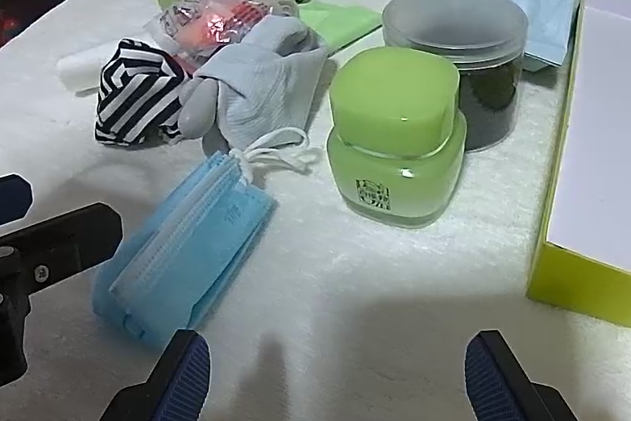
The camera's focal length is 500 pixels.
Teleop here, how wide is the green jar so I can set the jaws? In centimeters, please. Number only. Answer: 5.3
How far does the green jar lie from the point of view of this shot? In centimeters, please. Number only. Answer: 17.5
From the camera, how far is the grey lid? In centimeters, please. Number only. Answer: 21.1
